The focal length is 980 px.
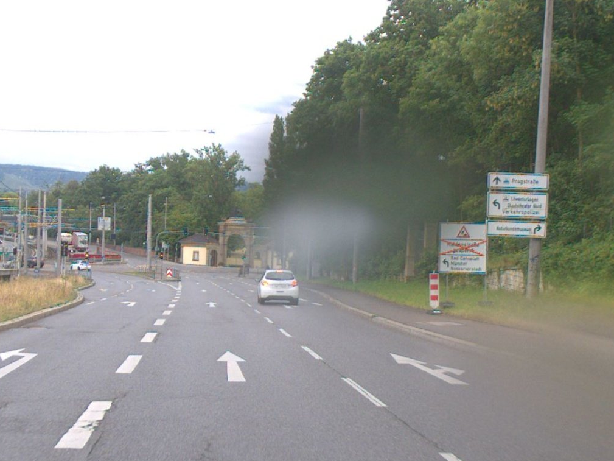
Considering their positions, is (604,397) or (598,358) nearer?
(604,397)

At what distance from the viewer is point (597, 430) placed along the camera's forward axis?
9907 mm

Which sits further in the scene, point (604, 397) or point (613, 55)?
point (613, 55)

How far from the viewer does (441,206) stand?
73781 millimetres

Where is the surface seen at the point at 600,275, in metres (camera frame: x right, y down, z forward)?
(9.28, 1.38, 31.66)

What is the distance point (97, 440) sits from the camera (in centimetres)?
861

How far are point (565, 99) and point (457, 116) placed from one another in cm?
1818

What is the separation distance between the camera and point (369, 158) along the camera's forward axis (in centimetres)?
7007

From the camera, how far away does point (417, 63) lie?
232 feet

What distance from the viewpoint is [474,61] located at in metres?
49.0

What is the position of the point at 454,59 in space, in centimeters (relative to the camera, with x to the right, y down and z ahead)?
(755, -837, 5149)

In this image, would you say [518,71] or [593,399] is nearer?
[593,399]

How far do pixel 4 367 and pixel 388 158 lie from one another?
58029 mm

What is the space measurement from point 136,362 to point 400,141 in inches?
2138

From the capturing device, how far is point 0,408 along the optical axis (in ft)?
34.4

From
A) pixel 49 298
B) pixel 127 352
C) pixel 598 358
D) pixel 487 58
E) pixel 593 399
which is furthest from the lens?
pixel 487 58

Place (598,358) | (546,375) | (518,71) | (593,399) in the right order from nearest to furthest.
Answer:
(593,399) < (546,375) < (598,358) < (518,71)

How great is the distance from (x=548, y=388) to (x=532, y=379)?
118 cm

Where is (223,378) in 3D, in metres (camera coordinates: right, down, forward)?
(-1.20, 2.01, 13.87)

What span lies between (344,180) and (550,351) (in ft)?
178

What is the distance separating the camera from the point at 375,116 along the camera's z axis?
245 feet

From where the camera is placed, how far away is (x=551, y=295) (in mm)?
32065

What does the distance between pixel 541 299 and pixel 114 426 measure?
22957 millimetres
